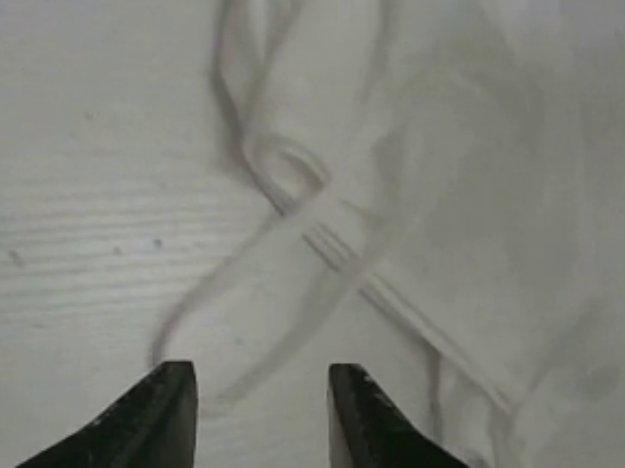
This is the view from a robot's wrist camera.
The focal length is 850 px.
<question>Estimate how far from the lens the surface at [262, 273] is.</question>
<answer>Estimated at 27.9 cm.</answer>
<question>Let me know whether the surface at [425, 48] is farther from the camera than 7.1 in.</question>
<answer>Yes.</answer>
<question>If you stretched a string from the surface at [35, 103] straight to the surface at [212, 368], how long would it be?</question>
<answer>About 9.8 cm, straight-line.</answer>
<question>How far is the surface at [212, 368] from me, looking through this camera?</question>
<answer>Looks like 26.3 cm.</answer>
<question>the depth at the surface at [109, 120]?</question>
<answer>It's 26.8 cm away.</answer>
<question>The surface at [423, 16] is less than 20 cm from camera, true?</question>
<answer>No.</answer>
